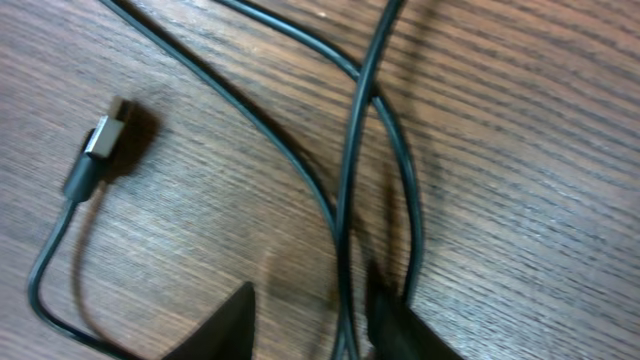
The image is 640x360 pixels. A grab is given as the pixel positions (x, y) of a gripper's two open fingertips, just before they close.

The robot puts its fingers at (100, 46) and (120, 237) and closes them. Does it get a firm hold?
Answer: No

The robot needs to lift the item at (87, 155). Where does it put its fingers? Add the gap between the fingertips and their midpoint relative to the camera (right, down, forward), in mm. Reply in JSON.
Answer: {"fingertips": [[62, 121], [159, 182]], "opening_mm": 32, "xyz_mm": [-58, -8, 91]}

